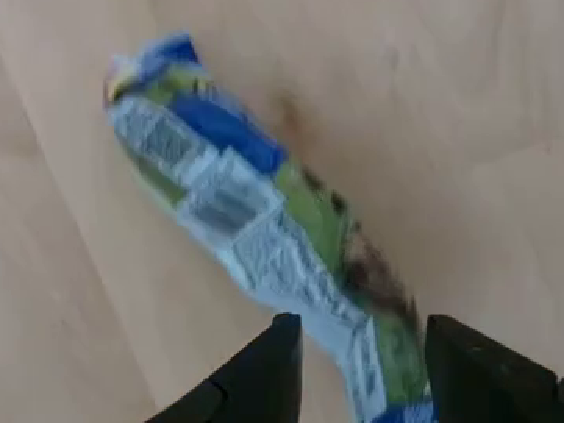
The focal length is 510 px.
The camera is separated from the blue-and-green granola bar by 4.7 inches.
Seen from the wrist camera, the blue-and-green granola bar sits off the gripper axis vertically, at 0.6 inches up.
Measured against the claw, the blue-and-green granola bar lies left.
